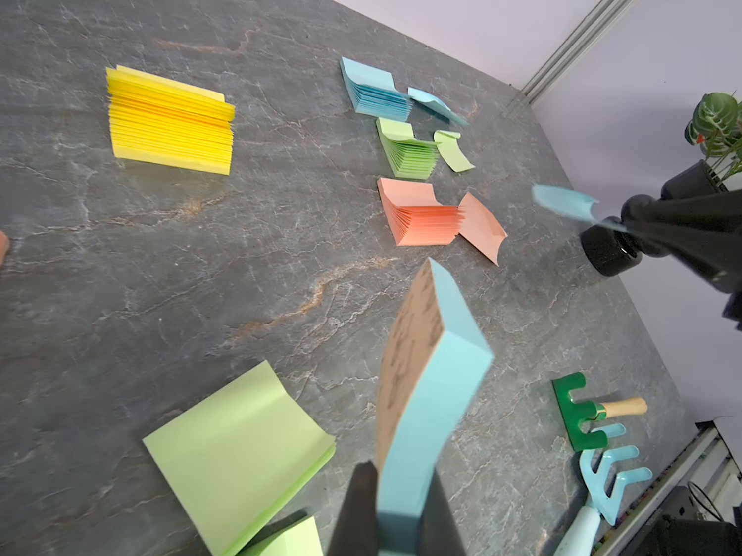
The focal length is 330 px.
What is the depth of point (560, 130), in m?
0.72
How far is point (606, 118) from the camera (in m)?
0.66
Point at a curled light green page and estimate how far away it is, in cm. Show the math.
Location: (239, 452)
Endpoints: (208, 397), (281, 508)
Apparent span = sqrt((281 - 208)**2 + (508 - 397)**2) = 133 px
Real span ~ 7.4 cm
Distance from the camera = focal length * real span / apparent span = 330 * 7.4 / 133 = 18.4 cm
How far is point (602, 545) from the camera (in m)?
0.33
